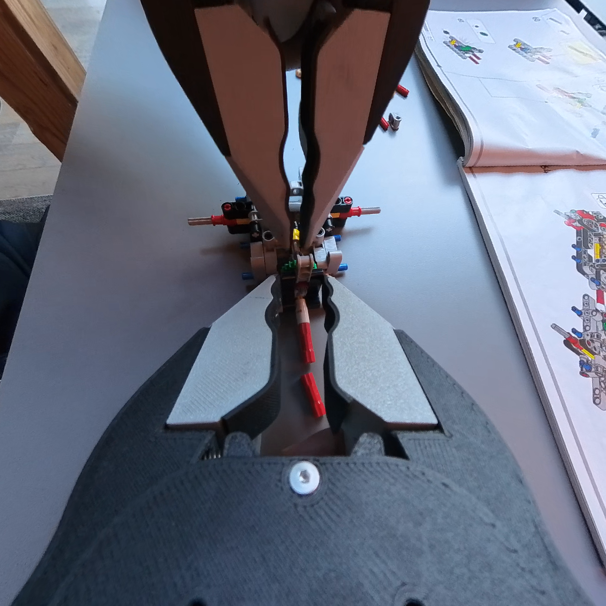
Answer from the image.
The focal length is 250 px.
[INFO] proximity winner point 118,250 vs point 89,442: Point 89,442.
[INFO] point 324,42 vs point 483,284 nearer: Point 324,42.
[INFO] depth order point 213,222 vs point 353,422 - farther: Point 213,222.
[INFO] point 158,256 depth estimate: 18.3 cm.
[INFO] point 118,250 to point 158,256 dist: 3.0 cm.
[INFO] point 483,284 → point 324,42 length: 16.8 cm.
